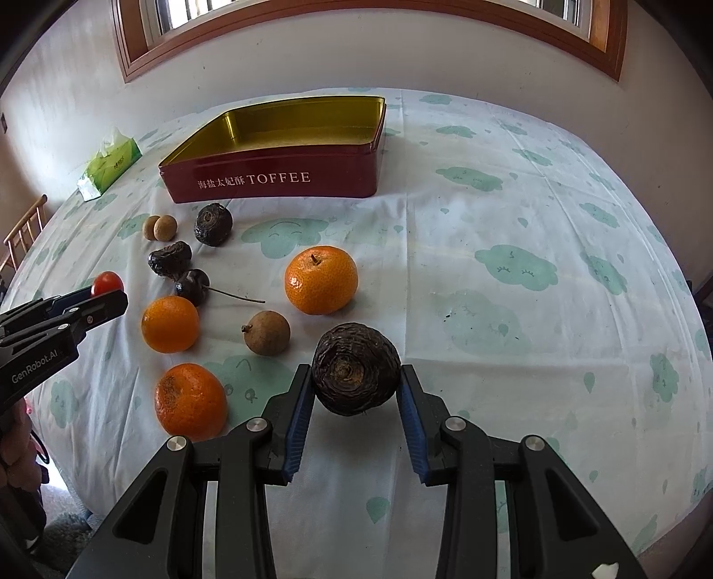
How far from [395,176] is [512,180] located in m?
0.14

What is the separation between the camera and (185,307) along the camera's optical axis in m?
0.14

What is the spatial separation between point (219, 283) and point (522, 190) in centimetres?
30.3

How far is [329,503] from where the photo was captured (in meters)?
0.11

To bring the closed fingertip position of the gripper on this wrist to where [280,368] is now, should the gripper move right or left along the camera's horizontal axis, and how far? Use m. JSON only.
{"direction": "left", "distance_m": 0.042}

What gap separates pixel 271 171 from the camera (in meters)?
0.21

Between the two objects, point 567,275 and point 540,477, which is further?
point 567,275

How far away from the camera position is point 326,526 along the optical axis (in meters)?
0.10

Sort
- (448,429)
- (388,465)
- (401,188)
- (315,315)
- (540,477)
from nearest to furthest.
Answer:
(540,477) < (448,429) < (388,465) < (315,315) < (401,188)

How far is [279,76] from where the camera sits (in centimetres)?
53.0

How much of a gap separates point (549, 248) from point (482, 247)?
71 mm

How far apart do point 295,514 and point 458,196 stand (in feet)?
0.88

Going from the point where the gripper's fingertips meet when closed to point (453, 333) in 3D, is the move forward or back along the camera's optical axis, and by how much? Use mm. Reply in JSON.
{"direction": "forward", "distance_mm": 24}

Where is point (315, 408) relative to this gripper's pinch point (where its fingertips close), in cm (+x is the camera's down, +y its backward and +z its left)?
(1.8, -0.4, 2.1)

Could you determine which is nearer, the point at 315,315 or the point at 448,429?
the point at 448,429

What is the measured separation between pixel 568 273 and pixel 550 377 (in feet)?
0.32

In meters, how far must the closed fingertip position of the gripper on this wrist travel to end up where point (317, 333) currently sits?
0.04

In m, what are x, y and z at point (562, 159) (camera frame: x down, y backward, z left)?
(-0.231, -0.303, -0.334)

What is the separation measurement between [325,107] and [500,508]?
16.94 inches

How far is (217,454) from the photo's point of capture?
6.7 centimetres

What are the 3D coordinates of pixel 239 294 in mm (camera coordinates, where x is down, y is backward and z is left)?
(-5, -176, 79)

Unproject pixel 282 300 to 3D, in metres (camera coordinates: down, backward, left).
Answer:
(-0.001, -0.171, 0.046)

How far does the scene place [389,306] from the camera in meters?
0.17

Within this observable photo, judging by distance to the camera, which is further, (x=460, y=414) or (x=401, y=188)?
(x=401, y=188)

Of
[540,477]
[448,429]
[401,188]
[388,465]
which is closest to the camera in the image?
[540,477]

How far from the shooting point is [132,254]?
20.9 centimetres

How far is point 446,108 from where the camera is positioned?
0.39 metres
